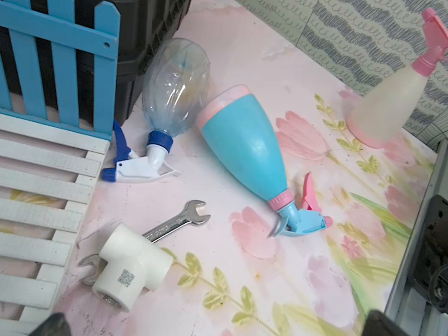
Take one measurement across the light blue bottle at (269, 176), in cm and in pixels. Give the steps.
True size ~ 19.8 cm
Opposite edges: (215, 97), (308, 233)
Size in the image = sqrt((308 - 215)**2 + (233 - 97)**2) = 165 px
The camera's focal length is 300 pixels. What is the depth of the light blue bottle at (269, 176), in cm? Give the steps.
Distance = focal length * true size / size in the image = 300 * 19.8 / 165 = 36.0 cm
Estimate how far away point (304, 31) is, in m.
0.764
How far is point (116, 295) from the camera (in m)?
0.250
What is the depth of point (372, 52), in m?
0.685
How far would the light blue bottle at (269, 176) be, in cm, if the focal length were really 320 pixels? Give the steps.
Distance = focal length * true size / size in the image = 320 * 19.8 / 165 = 38.4 cm
